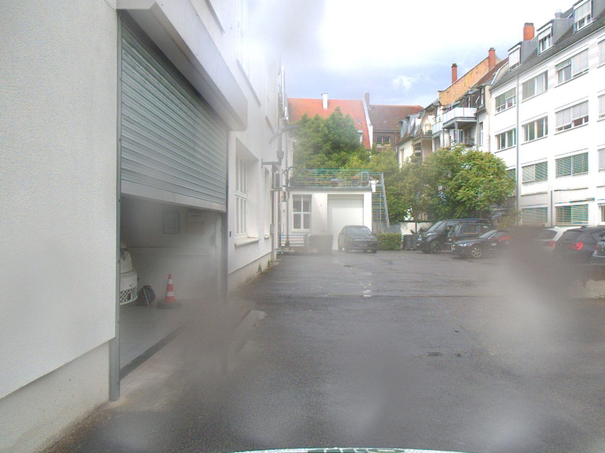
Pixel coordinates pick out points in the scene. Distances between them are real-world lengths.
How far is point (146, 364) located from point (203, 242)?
16.2 ft

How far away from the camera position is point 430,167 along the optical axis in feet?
160

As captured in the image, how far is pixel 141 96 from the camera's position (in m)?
5.59

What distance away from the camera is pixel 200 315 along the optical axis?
1042 cm

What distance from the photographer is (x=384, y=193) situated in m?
47.6

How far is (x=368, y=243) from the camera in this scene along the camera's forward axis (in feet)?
111

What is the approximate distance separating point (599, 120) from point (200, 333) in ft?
111

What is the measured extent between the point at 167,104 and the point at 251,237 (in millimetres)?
10587

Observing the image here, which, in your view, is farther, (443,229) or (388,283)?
(443,229)

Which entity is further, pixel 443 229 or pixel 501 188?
pixel 501 188

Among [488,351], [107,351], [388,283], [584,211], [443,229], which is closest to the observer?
[107,351]

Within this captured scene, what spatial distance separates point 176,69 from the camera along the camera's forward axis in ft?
24.1

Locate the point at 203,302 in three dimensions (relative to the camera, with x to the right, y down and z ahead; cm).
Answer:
(-183, 135, 1147)

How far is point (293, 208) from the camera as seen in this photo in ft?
137

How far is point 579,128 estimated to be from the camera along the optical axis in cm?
3788

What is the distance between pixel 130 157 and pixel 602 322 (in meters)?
7.32

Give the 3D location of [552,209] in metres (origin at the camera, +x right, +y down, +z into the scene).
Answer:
(17.17, -1.10, 41.41)

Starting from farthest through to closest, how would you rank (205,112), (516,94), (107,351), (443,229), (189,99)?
(516,94), (443,229), (205,112), (189,99), (107,351)

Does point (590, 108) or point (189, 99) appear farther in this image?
point (590, 108)

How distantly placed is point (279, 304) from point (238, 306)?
0.78 metres

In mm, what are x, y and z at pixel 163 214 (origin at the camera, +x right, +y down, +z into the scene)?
(-2601, -221, 11496)

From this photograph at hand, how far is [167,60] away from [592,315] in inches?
298

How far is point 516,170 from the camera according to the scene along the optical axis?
155ft
